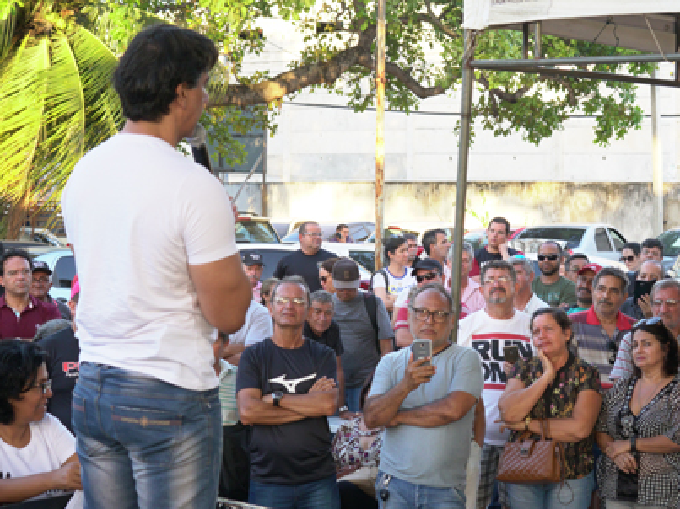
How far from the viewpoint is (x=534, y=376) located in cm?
595

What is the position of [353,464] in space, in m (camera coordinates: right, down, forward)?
(0.09, 1.34, 6.82)

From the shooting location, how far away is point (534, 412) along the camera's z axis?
585cm

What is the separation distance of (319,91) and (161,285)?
35652 mm

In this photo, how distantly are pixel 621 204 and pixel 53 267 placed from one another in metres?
25.6

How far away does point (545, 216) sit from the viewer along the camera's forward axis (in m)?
35.5

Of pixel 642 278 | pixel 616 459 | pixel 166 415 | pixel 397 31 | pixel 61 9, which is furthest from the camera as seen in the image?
pixel 397 31

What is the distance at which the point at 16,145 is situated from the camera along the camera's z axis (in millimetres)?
12483

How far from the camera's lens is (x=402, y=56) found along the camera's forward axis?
2023 centimetres

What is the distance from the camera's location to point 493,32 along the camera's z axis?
1709 cm

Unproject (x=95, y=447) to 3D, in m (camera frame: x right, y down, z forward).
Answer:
(-0.58, 0.46, 2.60)

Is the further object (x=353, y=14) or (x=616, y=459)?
(x=353, y=14)

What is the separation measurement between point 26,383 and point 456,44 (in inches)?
597

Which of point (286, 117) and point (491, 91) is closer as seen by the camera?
point (491, 91)

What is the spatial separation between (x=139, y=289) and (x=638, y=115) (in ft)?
63.0

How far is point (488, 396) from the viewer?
654cm

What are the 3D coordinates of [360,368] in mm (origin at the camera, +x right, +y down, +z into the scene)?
(170, 951, 8966)

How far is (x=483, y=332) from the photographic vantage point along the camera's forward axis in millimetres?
6974

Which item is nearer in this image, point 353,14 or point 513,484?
point 513,484

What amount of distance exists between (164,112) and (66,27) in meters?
12.7

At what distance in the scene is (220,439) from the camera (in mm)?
2640

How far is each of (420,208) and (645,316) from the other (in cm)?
2755

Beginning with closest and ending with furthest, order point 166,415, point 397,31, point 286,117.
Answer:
point 166,415
point 397,31
point 286,117
